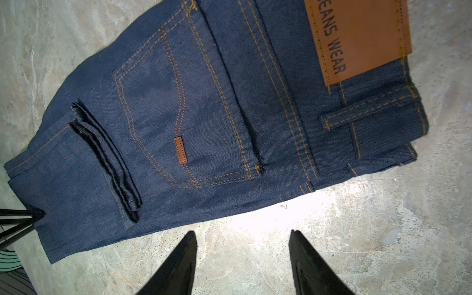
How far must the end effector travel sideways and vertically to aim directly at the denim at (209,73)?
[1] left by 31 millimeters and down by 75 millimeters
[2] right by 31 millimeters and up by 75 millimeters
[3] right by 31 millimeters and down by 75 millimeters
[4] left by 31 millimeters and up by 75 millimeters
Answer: [4] left by 31 millimeters and up by 75 millimeters
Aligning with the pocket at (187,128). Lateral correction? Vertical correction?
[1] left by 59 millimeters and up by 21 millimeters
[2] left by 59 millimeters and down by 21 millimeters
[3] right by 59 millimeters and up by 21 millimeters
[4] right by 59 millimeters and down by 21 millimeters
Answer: [1] left by 59 millimeters and up by 21 millimeters
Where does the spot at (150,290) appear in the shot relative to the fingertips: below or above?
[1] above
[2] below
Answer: [2] below
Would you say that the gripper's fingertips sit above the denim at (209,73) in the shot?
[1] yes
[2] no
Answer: [2] no
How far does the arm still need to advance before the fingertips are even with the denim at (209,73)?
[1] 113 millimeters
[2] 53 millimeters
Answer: [1] 113 millimeters
